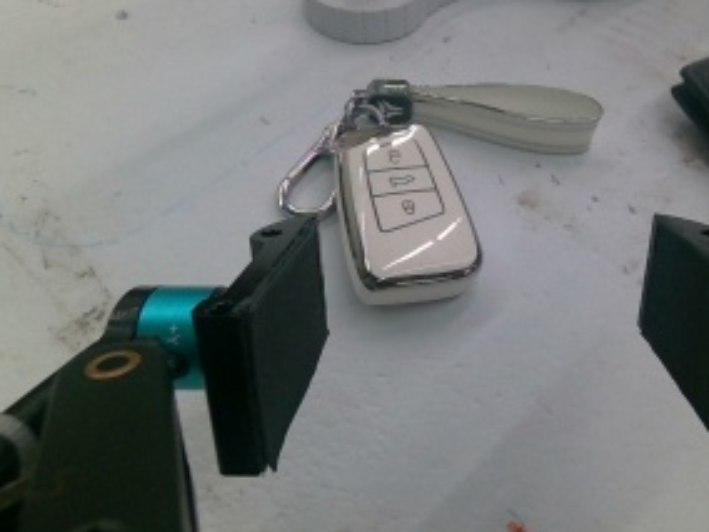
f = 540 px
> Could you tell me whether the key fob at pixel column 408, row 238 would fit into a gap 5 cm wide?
yes
